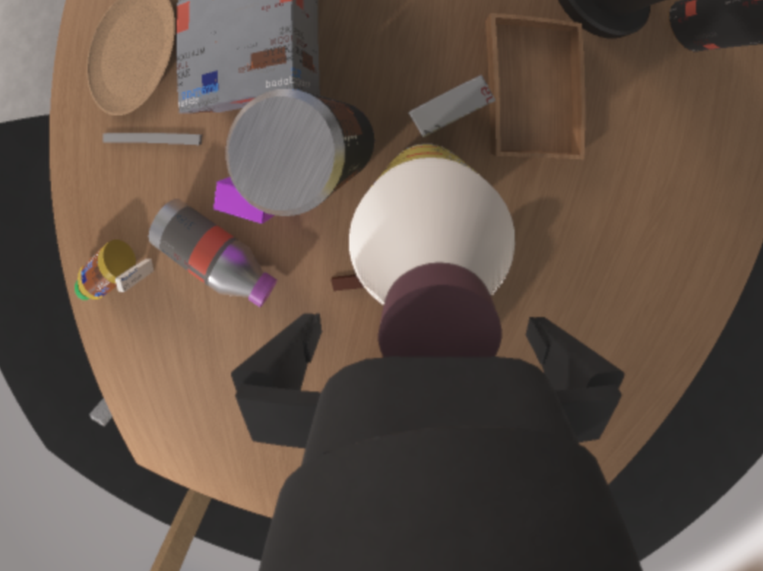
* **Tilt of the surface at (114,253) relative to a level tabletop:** 90°
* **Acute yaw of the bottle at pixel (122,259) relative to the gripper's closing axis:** 23°
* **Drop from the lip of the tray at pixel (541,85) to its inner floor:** 0.018 m
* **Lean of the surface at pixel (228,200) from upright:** 90°
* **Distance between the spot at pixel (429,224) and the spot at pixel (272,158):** 0.098 m
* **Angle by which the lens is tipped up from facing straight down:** 27°
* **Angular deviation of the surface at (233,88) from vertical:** 90°
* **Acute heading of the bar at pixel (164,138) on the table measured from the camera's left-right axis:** 9°
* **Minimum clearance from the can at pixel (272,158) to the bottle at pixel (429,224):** 0.016 m
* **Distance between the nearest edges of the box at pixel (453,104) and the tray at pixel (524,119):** 0.017 m
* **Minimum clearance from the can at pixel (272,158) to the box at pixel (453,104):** 0.033 m
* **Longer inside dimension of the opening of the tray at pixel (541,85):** 0.106 m
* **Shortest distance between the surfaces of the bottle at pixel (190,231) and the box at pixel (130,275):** 0.053 m
